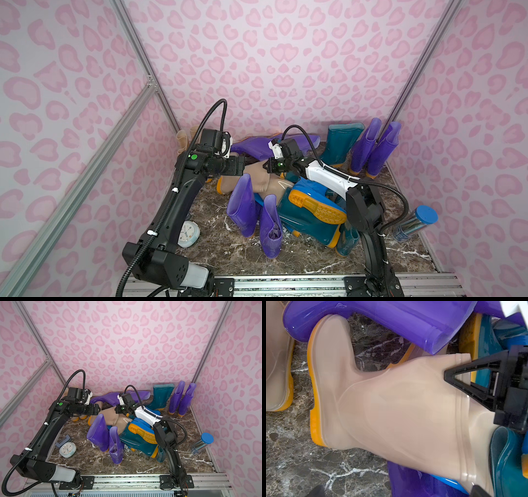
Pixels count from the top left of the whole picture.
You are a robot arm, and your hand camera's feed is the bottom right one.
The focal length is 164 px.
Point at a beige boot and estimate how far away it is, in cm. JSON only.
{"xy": [396, 406], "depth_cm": 25.4}
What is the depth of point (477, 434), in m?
0.275
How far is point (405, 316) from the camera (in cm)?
29.5
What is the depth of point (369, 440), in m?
0.266
